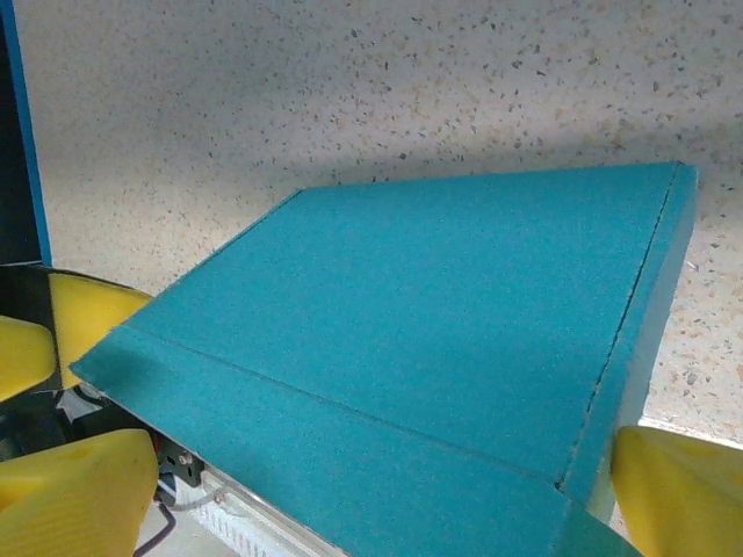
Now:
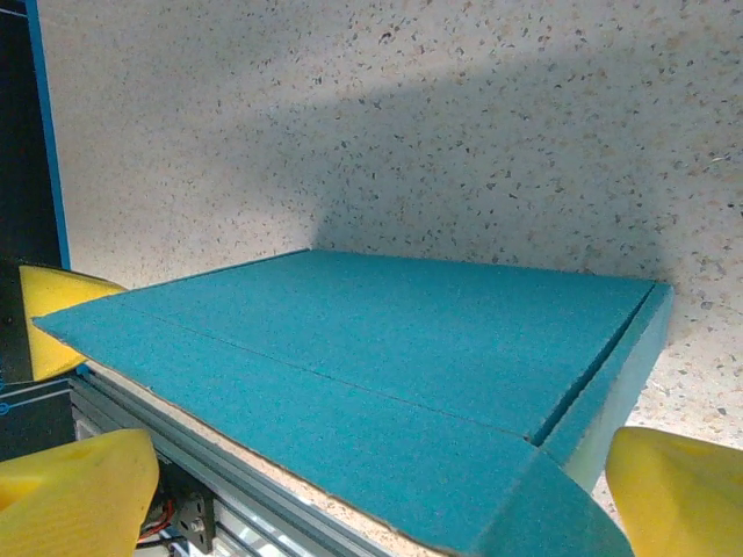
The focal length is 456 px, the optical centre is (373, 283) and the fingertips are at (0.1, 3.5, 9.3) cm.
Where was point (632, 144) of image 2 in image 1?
[675, 2]
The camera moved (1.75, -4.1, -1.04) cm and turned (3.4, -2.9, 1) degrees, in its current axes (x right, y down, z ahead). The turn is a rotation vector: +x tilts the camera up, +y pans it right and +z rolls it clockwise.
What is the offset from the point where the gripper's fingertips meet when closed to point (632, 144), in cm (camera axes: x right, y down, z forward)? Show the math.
Same point in image 1: (675, 2)
Lens distortion: small
Without the rotation = (675, 2) rotated by (-3.4, 2.9, -1) degrees = (693, 24)
Shift in y = 24 − 144 = -120 px
Pixels from centre = 24 − 283 = -259 px
Depth = (focal length × move down − pixels from centre × move ahead) / shift = (456 × (-4.1) − (-259) × (-1.04)) / (-120) = (-1869.6 − 269.36) / (-120) = -2138.96 / (-120) = 17.8 cm
Right of the camera = (x − centre x) × depth / focal length = (632 − 373) × 17.8 / 456 = 10.1 cm
Down from the camera = (y − centre y) × depth / focal length = (144 − 283) × 17.8 / 456 = -5.4 cm
From the fingertips = (right, down, depth) − fingertips = (10.1, -5.4, 17.8) − (0.1, 3.5, 9.3) = (10.0, -8.9, 8.5) cm
Would closing now pinch that exact spot? no
